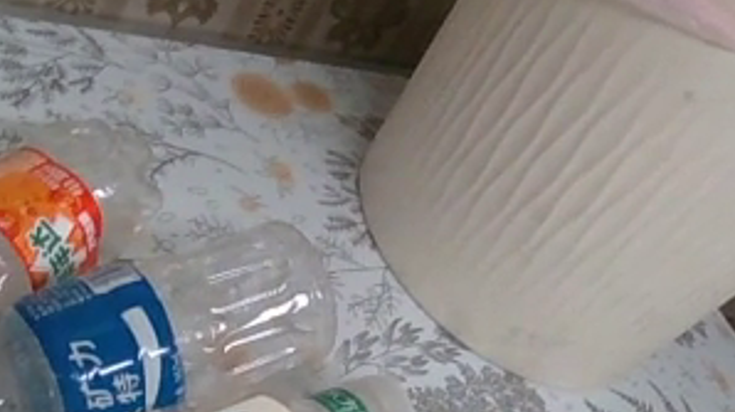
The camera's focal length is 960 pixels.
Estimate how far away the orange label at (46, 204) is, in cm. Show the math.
Real size ≈ 3.9 cm
Edge pixels: (5, 238), (81, 177)
Size in the image = √((81 - 5)² + (238 - 177)²) = 97 px
Depth = focal length × real size / size in the image = 960 × 3.9 / 97 = 38.6 cm
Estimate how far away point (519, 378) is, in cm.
55.2
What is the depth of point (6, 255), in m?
0.354
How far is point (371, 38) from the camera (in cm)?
71.2
